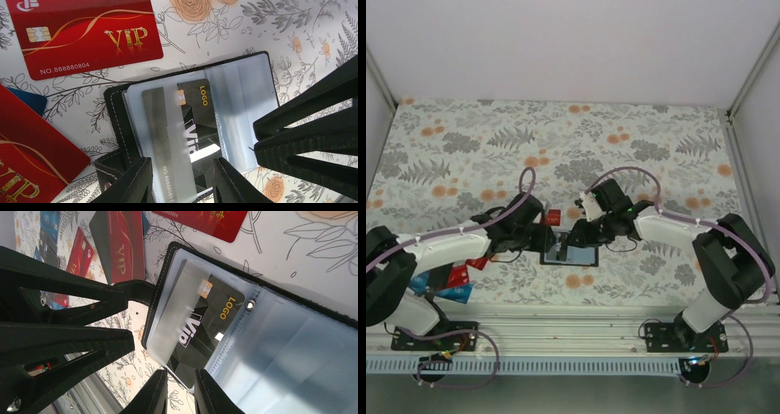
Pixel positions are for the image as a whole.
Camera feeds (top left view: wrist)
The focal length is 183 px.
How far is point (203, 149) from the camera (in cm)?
14.2
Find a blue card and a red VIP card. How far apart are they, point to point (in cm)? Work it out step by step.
Blue card: at (25, 101), depth ≈ 10.5 cm
Red VIP card: at (84, 36), depth ≈ 11.8 cm
Offset across the image ≈ 5.1 cm
Depth offset = 11.8 - 10.5 = 1.3 cm
Total distance = sqrt(offset across the image^2 + depth offset^2) = sqrt(5.1^2 + 1.3^2) = 5.3 cm
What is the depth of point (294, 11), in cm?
20.5
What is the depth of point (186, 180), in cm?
13.6
